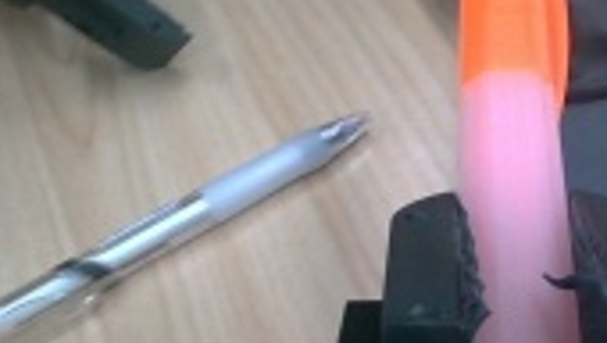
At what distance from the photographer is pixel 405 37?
261 millimetres

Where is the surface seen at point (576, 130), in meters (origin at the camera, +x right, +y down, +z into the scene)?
(0.077, -0.012, 0.212)

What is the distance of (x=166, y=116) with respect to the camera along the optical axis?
0.260 m

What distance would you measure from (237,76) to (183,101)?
0.019 meters

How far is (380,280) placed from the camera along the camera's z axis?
0.207 m

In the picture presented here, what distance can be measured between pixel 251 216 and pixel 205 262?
0.019 meters

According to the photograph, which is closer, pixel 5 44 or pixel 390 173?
pixel 390 173

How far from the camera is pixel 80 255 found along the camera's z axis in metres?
0.227

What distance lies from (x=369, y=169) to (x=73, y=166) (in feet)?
0.302

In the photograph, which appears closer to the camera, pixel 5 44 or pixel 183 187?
pixel 183 187

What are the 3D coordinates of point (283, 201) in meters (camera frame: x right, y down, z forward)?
(-0.005, 0.009, 0.229)

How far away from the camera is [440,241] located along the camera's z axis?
88 millimetres

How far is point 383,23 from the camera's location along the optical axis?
26.7 cm

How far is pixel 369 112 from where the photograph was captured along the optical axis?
0.243 m

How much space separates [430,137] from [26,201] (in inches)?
4.80

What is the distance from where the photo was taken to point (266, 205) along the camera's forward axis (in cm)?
23.0

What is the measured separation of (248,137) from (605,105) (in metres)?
0.108

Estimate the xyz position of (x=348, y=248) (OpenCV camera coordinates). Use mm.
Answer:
(13, 21, 215)

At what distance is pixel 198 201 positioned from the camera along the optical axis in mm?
225

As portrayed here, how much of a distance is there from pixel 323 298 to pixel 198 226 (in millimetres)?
42
